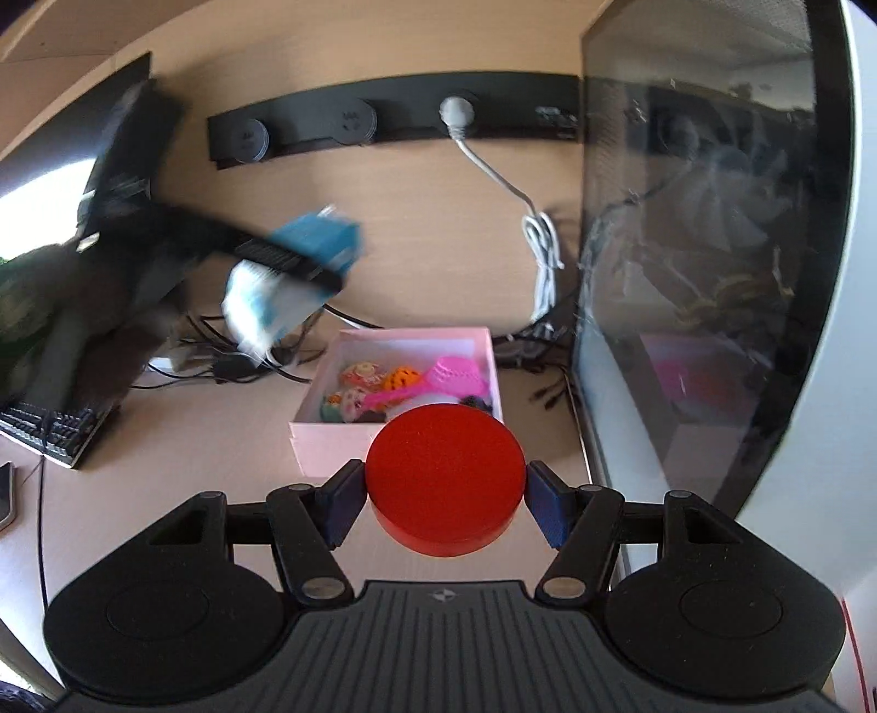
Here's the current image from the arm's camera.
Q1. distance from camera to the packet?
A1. About 18.7 cm

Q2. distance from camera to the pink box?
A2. About 35.7 cm

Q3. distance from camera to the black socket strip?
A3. About 42.2 cm

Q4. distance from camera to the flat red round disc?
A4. About 11.8 cm

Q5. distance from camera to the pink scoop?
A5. About 48.5 cm

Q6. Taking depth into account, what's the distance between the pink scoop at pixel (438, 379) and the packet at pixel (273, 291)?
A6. About 31.1 cm

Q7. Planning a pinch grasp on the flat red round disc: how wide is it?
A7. About 4.7 cm

